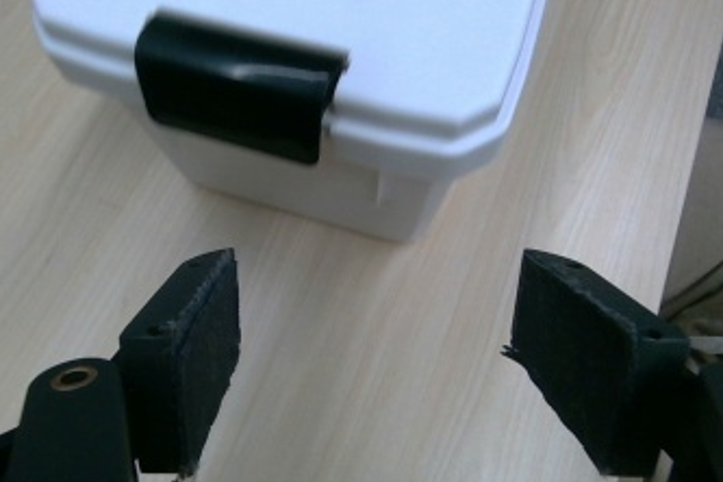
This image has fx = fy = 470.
Starting at the white lid and applying the offset to the black latch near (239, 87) twice, on which side of the black latch do you land, left or right? Return JSON.
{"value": "left"}
If a sheet slid horizontally across the camera's lens and covered the black latch before the white lid, which side did it come in from, left or right? Return JSON.
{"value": "left"}
